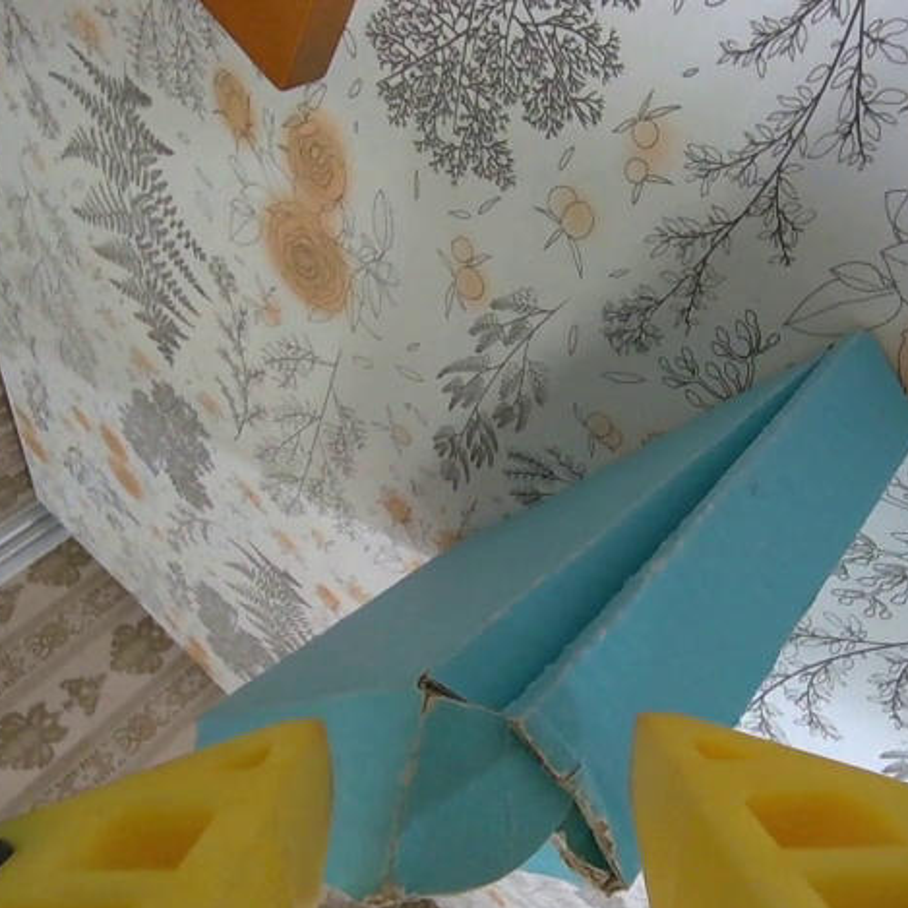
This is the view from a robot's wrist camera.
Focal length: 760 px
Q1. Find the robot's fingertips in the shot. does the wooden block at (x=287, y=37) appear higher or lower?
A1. Higher.

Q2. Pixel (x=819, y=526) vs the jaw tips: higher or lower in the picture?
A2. Higher.

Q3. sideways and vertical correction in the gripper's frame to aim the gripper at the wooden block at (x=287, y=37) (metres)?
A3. Left by 0.050 metres, then up by 0.090 metres.

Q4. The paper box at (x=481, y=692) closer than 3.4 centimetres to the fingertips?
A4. Yes.

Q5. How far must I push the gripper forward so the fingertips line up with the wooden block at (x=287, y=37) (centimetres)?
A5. ~16.2 centimetres.

